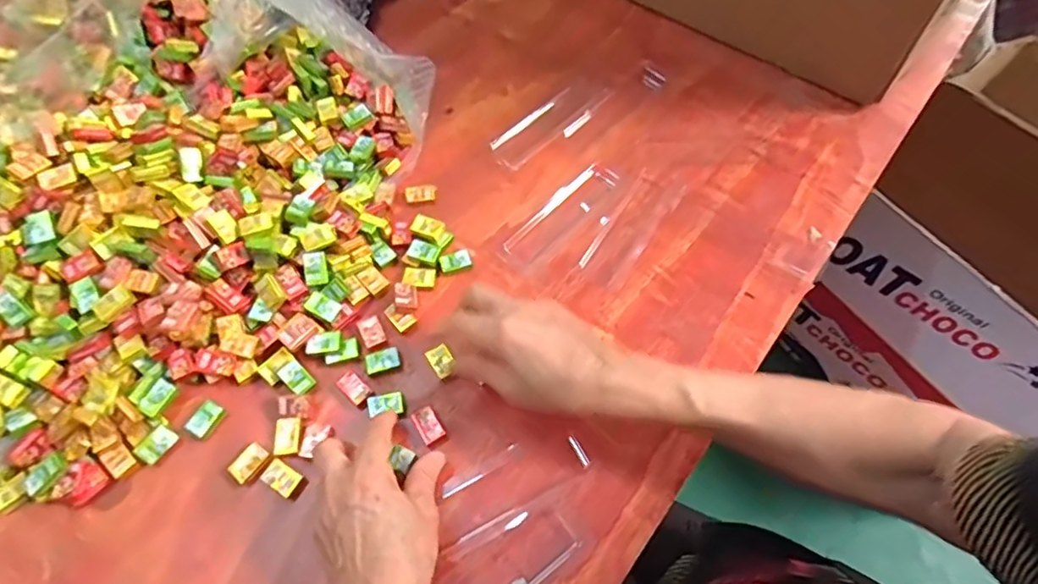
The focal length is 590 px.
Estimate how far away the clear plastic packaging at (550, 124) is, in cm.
55.6
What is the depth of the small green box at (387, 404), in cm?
42.9
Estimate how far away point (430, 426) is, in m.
0.42
